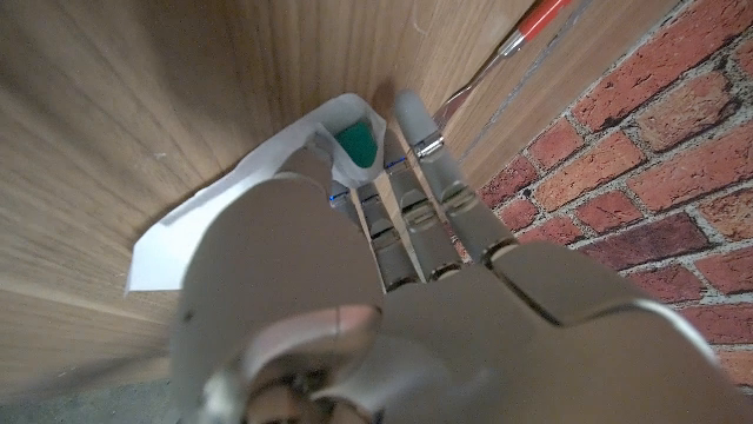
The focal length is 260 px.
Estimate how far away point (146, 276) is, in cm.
15.6
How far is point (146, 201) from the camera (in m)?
0.114
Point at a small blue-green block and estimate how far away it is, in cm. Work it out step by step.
Pixel: (357, 143)
Edges: (347, 153), (373, 137)
Size in the image = sqrt((373 - 347)**2 + (153 - 137)**2) = 31 px
Physical size ~ 1.5 cm
Distance = focal length * physical size / size in the image = 260 * 1.5 / 31 = 12.6 cm
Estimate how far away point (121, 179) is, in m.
0.099
